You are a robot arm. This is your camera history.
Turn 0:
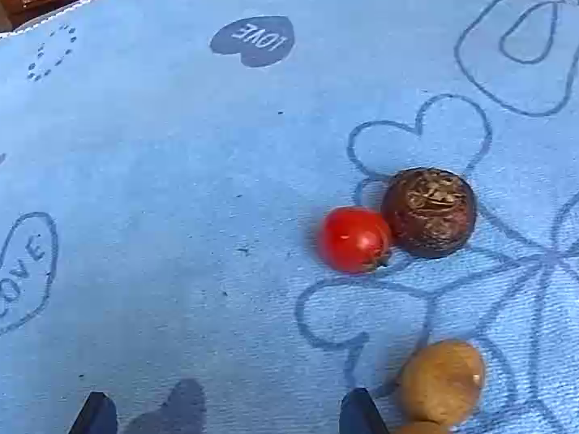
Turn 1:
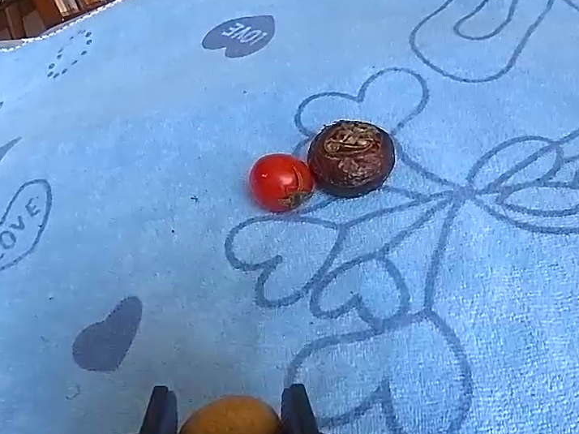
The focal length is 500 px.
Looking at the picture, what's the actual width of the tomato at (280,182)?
approx. 0.028 m
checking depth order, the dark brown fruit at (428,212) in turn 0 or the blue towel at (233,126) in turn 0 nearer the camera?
the dark brown fruit
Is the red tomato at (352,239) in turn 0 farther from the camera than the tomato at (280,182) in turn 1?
no
